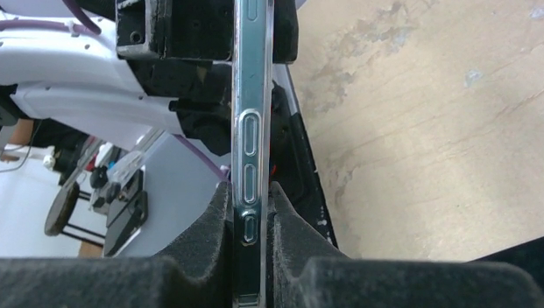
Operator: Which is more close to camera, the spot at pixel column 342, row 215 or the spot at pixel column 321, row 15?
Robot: The closer one is the spot at pixel column 342, row 215.
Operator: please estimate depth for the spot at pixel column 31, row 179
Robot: Its depth is about 269.0 cm.
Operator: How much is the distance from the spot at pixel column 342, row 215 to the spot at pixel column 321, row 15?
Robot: Roughly 32.4 cm.
